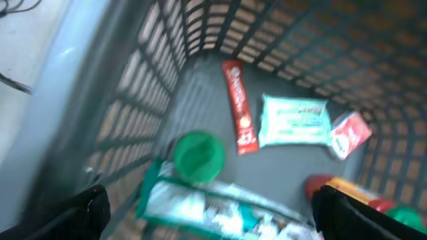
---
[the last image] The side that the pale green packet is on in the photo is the right.
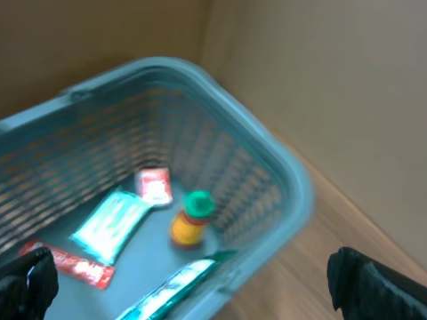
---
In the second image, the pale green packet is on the left.
